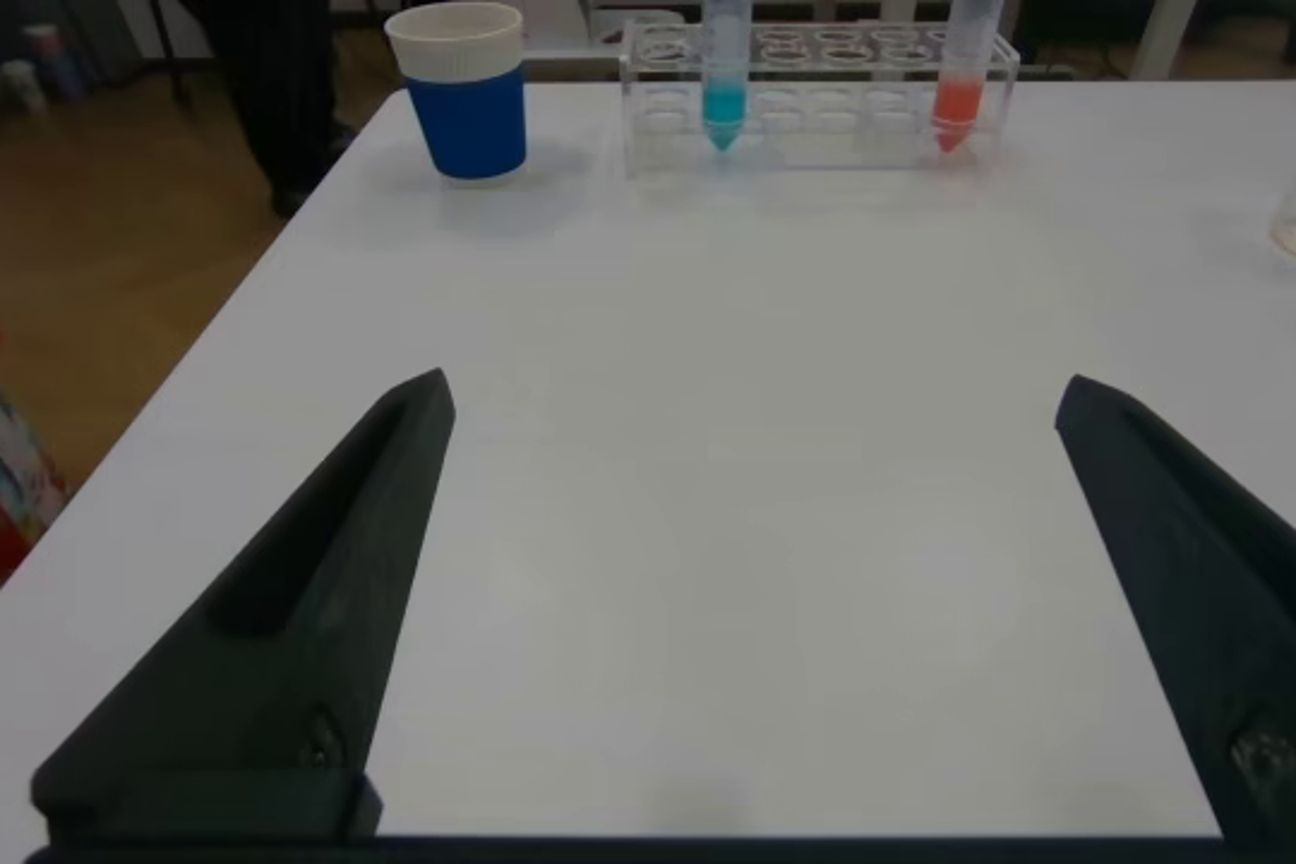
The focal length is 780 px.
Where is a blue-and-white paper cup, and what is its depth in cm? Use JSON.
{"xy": [459, 128], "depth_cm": 45.3}
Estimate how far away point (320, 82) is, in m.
1.832
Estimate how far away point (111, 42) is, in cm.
257.9
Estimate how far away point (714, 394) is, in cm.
34.0
